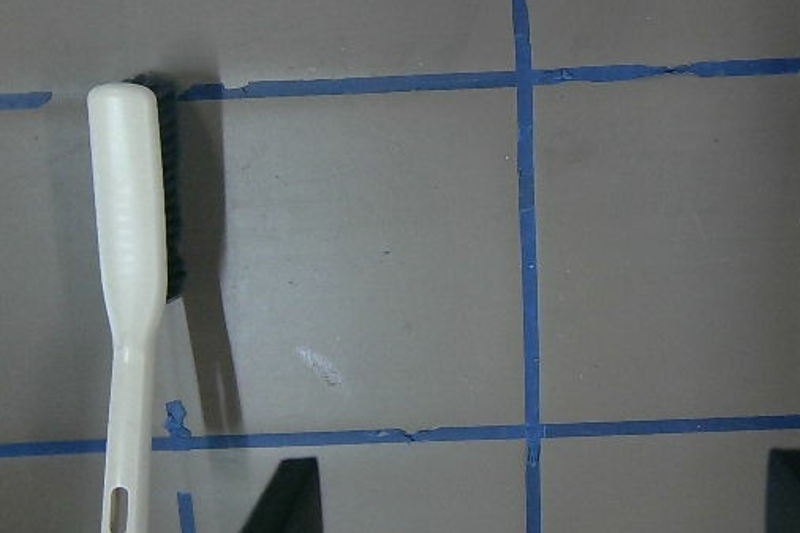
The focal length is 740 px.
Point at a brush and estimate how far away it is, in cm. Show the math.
Location: (130, 114)
Endpoints: (132, 80), (146, 530)
Apparent size = sqrt((146 - 132)^2 + (530 - 80)^2) = 450 px
True size: about 26.3 cm
Distance = focal length * true size / apparent size = 740 * 26.3 / 450 = 43.2 cm
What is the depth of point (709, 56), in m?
0.460
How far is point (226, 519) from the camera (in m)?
0.519
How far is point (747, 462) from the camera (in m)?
0.508
